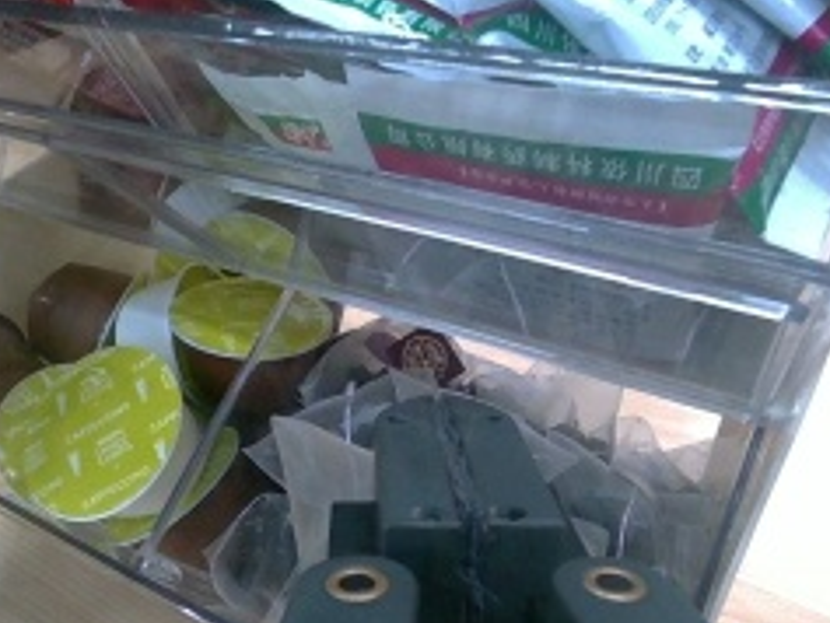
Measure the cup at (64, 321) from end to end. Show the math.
Real span ≈ 3.7 cm
Edge pixels: (45, 357), (93, 268)
Span in the image = √((93 − 45)² + (357 − 268)²) = 101 px
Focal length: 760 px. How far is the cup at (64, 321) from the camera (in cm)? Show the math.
Depth = focal length × real span / span in the image = 760 × 3.7 / 101 = 27.8 cm
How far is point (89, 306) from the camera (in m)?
0.27
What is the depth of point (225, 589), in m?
0.22
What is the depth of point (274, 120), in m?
0.14
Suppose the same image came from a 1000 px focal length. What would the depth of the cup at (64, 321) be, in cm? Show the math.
Depth = focal length × real span / span in the image = 1000 × 3.7 / 101 = 36.6 cm
